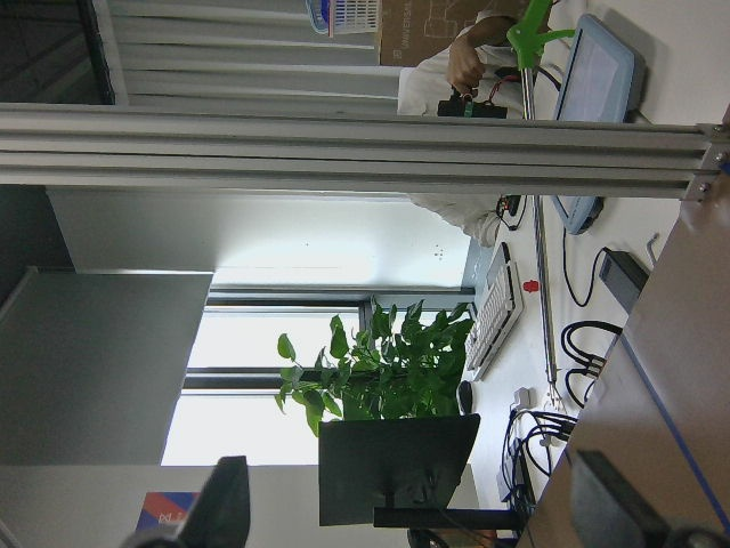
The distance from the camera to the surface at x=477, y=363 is 147 cm.
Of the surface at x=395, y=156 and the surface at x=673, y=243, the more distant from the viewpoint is the surface at x=673, y=243.
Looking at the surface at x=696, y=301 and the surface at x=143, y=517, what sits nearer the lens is the surface at x=696, y=301.
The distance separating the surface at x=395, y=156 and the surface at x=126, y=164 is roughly 23 cm.
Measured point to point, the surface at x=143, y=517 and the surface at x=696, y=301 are 272 cm apart.
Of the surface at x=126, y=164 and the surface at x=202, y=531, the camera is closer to the surface at x=202, y=531.
